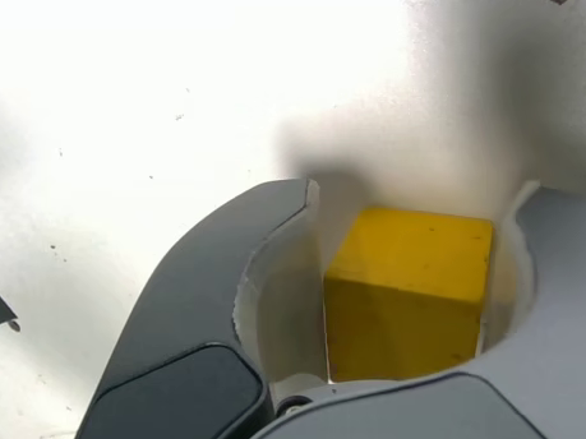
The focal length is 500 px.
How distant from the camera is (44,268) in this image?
0.820 feet

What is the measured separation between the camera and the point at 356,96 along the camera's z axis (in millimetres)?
144

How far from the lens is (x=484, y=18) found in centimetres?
12.1

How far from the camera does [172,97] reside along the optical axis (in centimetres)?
16.9

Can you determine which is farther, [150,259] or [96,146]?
[150,259]

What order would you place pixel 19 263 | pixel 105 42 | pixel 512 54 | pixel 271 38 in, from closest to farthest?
pixel 512 54, pixel 271 38, pixel 105 42, pixel 19 263

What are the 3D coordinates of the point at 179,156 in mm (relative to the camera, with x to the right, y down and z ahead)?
(-41, -23, 181)

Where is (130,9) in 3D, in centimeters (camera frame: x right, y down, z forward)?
(-5.1, -6.6, 15.9)

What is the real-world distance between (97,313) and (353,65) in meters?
0.184

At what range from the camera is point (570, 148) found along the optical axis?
0.420 feet

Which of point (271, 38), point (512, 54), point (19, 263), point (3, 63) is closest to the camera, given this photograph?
point (512, 54)

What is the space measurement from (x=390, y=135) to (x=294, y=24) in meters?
0.041

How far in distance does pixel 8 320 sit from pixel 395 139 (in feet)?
0.840

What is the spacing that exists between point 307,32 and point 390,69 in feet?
0.084

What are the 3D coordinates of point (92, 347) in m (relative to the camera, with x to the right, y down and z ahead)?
(-0.108, 0.069, 0.270)

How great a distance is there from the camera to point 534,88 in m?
0.124

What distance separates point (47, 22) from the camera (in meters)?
0.174

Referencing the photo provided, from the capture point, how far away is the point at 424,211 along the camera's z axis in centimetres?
15.3

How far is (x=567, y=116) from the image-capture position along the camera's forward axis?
0.409 ft

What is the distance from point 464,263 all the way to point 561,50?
2.24 inches

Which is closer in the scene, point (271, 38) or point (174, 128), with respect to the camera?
point (271, 38)

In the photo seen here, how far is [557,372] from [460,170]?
91 mm

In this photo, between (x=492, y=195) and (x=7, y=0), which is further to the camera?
(x=7, y=0)
